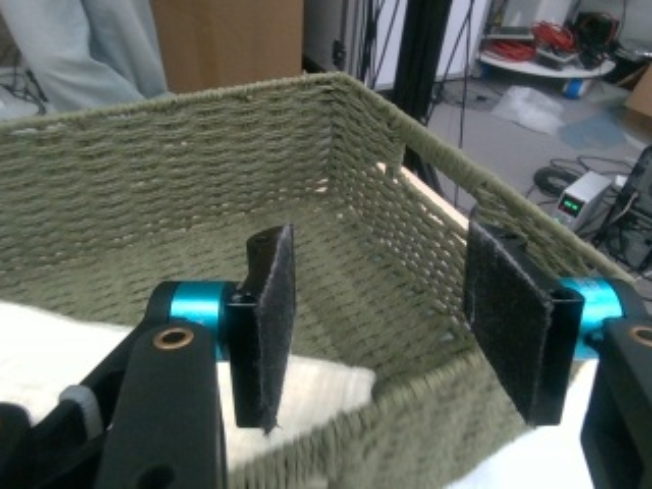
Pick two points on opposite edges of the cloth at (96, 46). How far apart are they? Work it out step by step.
Physical span ≈ 35.4 cm
Edges: (24, 57), (155, 38)
Span in the image = √((155 − 24)² + (57 − 38)²) = 132 px
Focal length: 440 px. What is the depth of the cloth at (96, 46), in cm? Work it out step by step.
Depth = focal length × physical span / span in the image = 440 × 35.4 / 132 = 118.0 cm
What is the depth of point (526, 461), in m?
0.25
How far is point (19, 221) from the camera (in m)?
0.29
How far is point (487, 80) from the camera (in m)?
2.52
